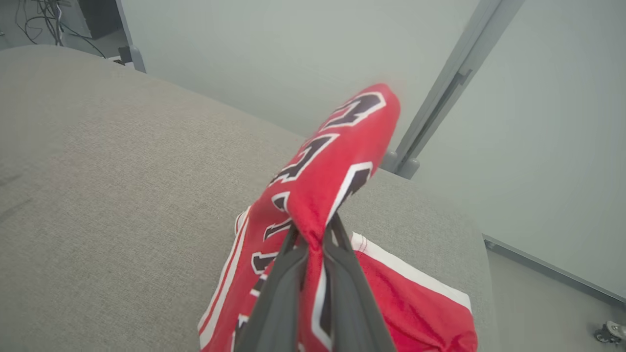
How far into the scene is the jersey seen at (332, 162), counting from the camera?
About 9.9 cm.

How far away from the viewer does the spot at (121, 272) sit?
About 24.9 cm.

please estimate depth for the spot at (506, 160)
About 61.4 cm.

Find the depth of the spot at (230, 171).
About 36.5 cm.

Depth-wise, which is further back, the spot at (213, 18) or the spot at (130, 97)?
The spot at (213, 18).

